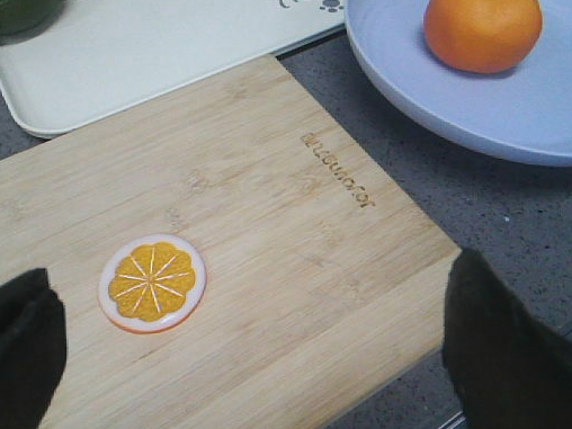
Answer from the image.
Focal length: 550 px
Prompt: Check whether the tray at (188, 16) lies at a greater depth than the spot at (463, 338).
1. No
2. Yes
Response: 2

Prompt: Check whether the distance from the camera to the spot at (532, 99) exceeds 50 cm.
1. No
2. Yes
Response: 1

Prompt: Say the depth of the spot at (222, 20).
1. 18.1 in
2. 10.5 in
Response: 1

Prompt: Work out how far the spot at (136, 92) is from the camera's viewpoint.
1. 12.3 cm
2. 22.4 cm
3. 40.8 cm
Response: 3

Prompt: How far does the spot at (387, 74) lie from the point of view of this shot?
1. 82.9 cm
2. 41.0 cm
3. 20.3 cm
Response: 2

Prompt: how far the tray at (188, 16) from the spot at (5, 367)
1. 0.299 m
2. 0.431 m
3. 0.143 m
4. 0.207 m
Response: 2

